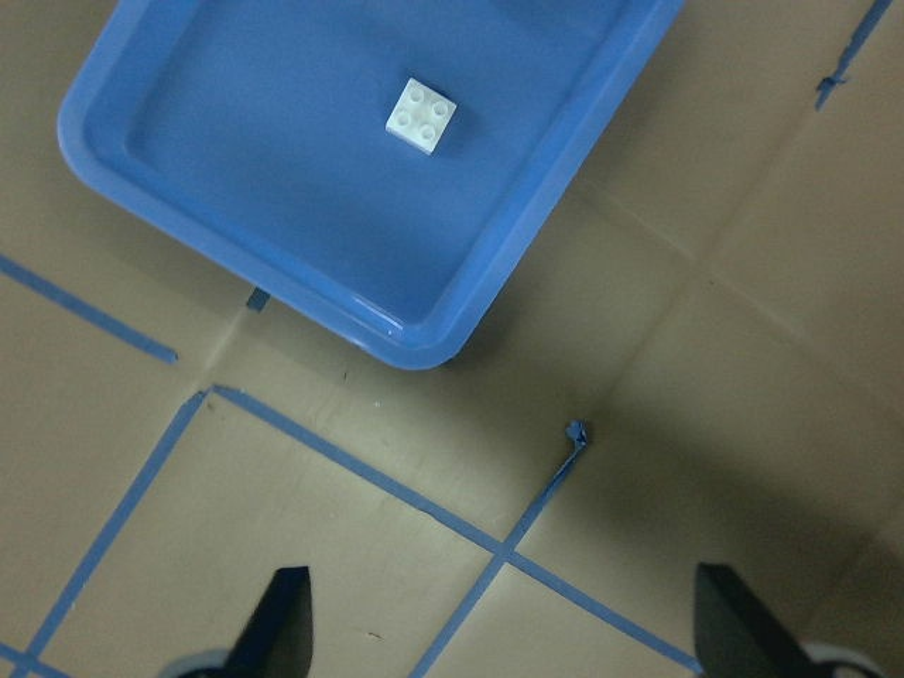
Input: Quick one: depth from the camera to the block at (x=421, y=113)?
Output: Roughly 15.6 inches from the viewpoint.
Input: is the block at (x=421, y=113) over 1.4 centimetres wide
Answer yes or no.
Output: Yes
